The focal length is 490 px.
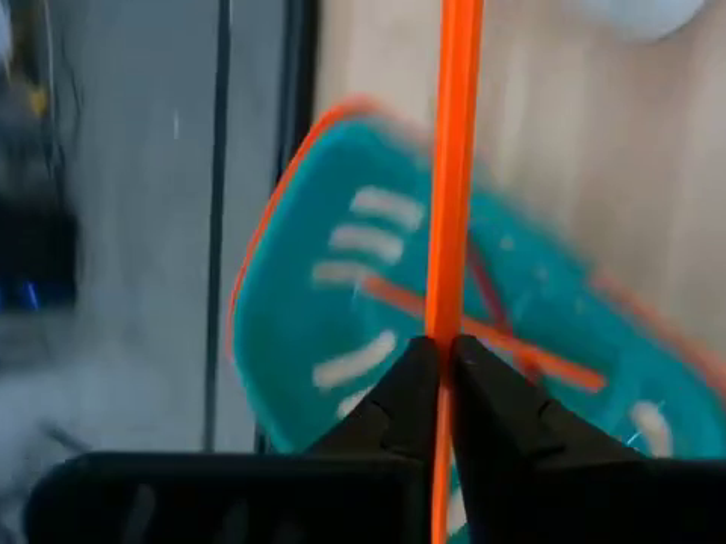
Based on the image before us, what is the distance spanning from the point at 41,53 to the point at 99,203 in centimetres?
102.5

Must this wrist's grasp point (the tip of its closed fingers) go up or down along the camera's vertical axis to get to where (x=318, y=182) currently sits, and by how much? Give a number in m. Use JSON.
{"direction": "up", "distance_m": 0.067}

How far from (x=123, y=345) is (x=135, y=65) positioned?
1261 millimetres

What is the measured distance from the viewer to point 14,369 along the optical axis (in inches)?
108.63

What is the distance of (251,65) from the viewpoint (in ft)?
5.69

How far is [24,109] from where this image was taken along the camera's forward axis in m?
2.81

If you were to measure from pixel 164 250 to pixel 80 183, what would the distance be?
0.81 meters

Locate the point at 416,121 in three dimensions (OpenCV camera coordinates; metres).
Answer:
(0.035, -0.096, 0.313)

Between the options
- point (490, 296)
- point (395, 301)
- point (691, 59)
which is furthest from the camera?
point (395, 301)

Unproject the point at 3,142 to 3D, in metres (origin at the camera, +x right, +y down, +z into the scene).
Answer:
(-1.854, -0.669, 2.654)

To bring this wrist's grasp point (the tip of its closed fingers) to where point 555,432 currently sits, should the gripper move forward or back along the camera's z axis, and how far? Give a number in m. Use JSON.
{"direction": "back", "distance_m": 0.045}

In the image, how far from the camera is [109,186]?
2.38 metres

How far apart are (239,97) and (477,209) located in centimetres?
174.1

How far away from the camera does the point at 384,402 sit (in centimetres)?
7.3

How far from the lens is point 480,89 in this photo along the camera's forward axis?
284mm

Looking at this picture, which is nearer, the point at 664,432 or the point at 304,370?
the point at 664,432

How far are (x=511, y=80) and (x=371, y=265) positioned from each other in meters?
0.14

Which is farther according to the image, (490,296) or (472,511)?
(490,296)

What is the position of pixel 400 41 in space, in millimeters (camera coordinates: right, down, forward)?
(25, -150, 318)

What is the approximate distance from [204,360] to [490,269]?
6.053ft

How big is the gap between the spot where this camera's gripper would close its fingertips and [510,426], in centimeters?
4.3

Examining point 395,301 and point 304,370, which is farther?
point 395,301

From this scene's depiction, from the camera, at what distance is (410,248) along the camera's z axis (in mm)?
313

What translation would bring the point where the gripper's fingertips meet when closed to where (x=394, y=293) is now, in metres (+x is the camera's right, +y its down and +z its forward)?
(0.003, -0.006, 0.212)

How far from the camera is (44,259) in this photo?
2525 millimetres

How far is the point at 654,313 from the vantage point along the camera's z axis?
231 mm

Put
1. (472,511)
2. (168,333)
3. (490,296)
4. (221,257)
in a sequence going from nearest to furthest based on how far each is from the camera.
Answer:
(472,511) < (490,296) < (221,257) < (168,333)
